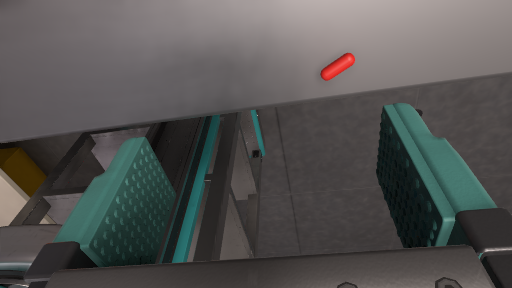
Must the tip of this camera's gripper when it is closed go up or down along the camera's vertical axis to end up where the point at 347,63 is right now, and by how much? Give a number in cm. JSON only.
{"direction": "up", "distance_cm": 8.1}

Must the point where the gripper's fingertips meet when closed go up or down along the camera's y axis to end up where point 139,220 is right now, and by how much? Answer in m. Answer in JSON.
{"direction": "down", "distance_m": 0.024}

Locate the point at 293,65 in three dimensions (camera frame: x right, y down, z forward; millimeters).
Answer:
(38, -79, 301)

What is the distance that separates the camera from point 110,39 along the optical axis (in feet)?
0.961

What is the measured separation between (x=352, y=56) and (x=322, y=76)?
0.033 m

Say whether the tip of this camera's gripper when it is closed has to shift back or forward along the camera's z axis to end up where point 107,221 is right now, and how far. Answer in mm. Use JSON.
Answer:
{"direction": "back", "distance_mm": 36}

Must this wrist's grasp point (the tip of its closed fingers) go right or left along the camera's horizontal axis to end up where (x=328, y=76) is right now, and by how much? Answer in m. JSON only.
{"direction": "right", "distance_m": 0.067}

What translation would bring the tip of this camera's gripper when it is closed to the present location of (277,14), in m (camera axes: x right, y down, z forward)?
(0.015, -0.122, 0.139)

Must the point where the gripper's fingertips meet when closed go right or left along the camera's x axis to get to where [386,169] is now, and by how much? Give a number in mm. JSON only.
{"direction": "right", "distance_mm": 47}

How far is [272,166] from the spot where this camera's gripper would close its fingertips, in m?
1.447

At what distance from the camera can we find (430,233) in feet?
0.262

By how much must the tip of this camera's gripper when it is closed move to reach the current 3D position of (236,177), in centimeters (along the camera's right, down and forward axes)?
(-7.3, 11.4, 93.9)

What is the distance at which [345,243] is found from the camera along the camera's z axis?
1.994 m

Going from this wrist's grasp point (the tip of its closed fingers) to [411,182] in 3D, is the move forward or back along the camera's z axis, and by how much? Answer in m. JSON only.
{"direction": "back", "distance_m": 0.040}

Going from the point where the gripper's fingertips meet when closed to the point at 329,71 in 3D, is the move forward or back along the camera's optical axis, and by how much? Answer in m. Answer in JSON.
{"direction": "forward", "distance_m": 0.159}

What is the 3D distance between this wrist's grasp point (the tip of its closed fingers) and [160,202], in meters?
0.050

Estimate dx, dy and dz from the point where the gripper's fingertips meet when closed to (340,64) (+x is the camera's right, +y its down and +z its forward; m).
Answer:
(0.076, -0.081, 0.154)

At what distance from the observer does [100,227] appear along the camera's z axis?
0.093 metres
